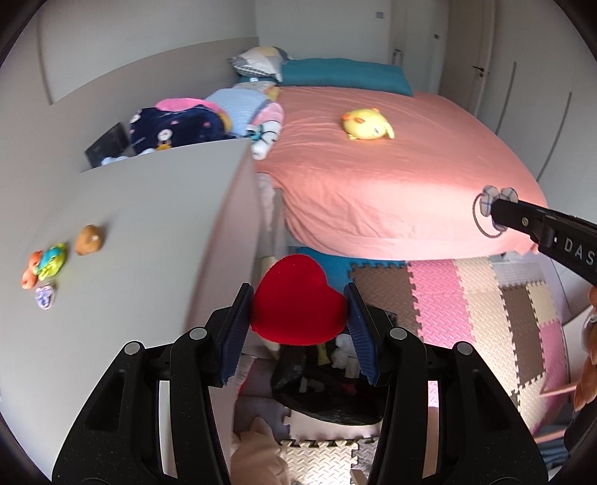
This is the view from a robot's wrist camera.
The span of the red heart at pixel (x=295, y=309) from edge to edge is 4 centimeters.
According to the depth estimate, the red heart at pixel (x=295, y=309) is 10 centimeters from the camera.
